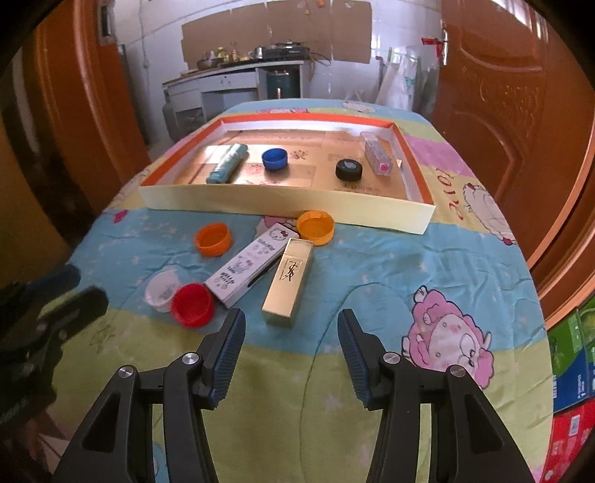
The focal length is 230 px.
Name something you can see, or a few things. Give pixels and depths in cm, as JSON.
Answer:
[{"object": "red cap", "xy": [192, 305], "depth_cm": 14.7}, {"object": "shallow tray", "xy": [282, 206], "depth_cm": 19.4}, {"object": "white carton", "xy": [251, 266], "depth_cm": 15.8}, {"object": "gold box", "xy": [288, 280], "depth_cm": 14.2}]

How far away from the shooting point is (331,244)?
18.0cm

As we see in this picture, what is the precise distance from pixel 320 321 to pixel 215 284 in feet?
0.242

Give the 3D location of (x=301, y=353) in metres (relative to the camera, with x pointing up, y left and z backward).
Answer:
(-0.059, -0.004, -0.126)

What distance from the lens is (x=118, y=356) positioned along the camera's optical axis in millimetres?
121

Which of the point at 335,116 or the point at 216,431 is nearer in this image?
the point at 216,431

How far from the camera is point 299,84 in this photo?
4.566 feet

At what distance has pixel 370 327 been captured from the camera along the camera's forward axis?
13.4cm

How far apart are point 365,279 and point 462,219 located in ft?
0.486

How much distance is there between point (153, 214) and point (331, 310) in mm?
214

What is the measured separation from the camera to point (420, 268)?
160 millimetres

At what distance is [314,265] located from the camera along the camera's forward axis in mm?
167

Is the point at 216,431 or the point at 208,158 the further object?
the point at 208,158

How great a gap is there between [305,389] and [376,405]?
59 millimetres

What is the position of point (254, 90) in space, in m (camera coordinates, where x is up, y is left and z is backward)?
(1.383, 0.325, -1.553)

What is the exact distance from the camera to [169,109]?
1.671 metres

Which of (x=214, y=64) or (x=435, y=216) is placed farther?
(x=214, y=64)

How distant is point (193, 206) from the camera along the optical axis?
0.213m
